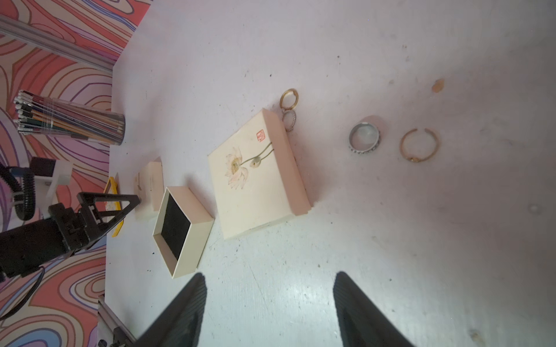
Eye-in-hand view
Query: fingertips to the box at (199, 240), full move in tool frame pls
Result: 9.5 cm left, 10.4 cm down and 13.2 cm forward
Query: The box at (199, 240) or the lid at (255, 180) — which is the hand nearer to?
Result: the lid
